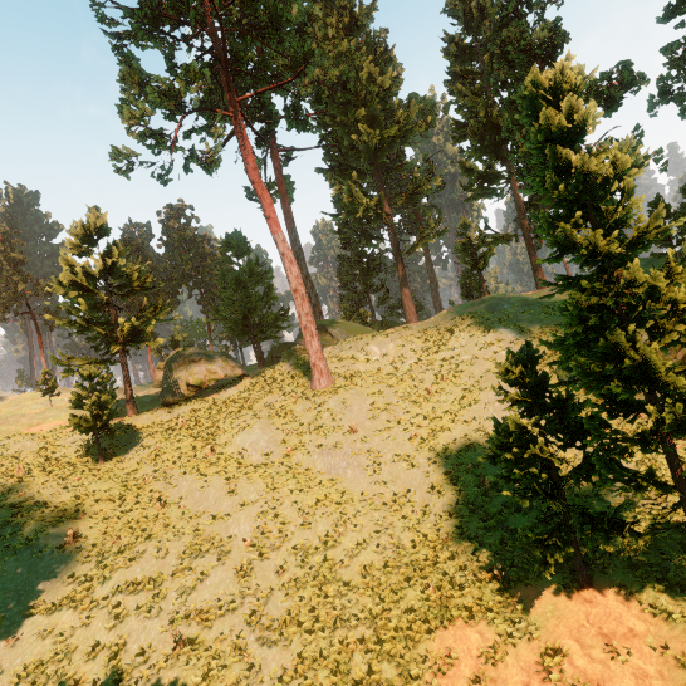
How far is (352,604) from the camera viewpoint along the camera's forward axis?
15.8 meters

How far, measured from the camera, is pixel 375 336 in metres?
38.2

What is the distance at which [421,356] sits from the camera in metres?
33.0

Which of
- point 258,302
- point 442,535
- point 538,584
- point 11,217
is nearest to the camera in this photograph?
point 538,584

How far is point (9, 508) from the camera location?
2147 cm

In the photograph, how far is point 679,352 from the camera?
67.3ft

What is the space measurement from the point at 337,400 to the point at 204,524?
11398 millimetres

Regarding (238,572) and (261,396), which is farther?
(261,396)

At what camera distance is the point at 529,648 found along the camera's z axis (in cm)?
1283

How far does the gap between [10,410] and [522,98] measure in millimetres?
64318

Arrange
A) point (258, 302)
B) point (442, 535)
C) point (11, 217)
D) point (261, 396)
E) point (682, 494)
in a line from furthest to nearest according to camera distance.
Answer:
point (11, 217) → point (258, 302) → point (261, 396) → point (442, 535) → point (682, 494)

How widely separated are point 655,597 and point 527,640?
4.30 meters

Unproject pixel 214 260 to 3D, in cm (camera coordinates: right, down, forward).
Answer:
(-2074, -1342, 6576)

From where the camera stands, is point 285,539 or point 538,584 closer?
point 538,584

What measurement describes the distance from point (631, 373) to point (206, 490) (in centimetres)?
1961

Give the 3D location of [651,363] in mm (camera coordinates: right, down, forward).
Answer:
(7707, 512, 9744)

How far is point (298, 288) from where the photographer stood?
98.1 ft

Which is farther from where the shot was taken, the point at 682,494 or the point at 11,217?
the point at 11,217

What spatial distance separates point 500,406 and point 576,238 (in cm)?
1651

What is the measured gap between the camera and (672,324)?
397 inches

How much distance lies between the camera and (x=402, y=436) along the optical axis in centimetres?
2439

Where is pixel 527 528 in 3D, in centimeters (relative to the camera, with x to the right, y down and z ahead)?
(806, 807, 1747)

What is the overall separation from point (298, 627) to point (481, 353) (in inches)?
842
